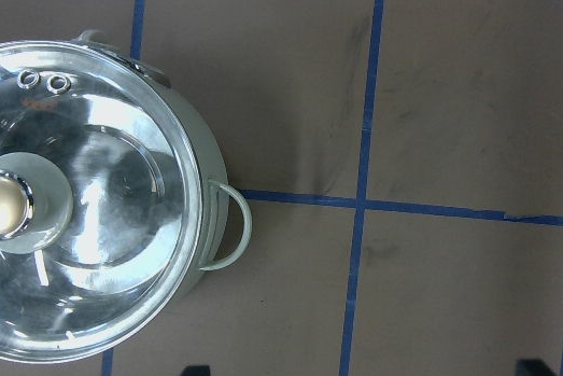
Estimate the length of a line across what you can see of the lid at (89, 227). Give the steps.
Actual size ≈ 23.6 cm
Endpoints: (89, 49), (89, 353)
Size in the image = 353 - 49 = 304 px
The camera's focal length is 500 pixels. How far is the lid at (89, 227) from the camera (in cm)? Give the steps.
Distance = focal length · actual size / size in the image = 500 · 23.6 / 304 = 38.8 cm
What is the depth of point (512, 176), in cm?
52.8
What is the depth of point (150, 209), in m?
0.402
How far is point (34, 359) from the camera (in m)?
0.387
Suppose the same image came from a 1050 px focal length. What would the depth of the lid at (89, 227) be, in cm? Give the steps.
Distance = focal length · actual size / size in the image = 1050 · 23.6 / 304 = 81.5 cm
